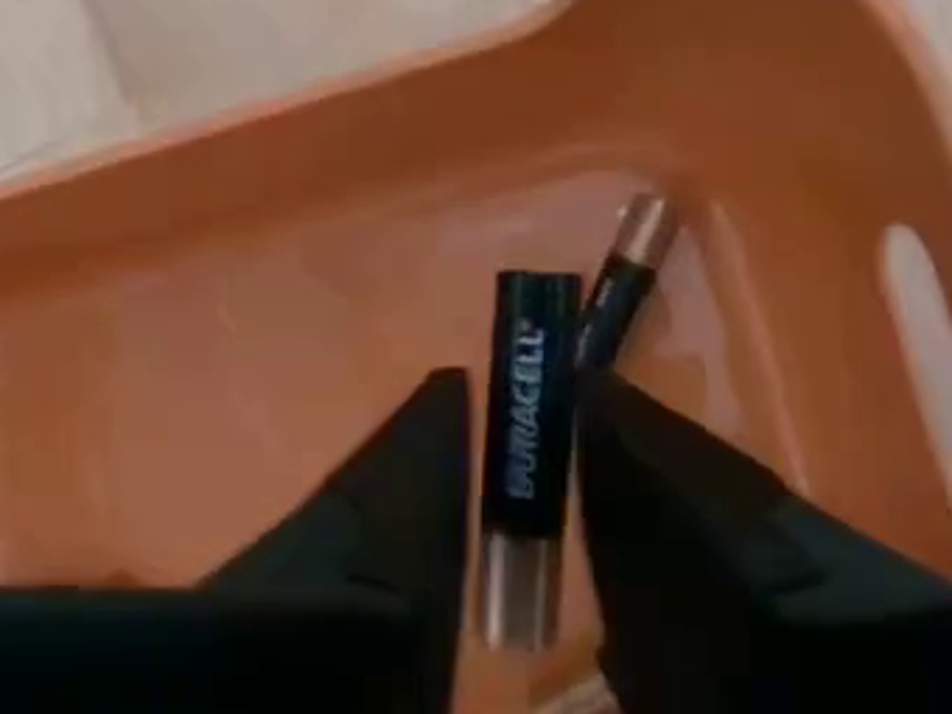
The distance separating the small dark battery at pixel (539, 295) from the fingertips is 0.5 inches.
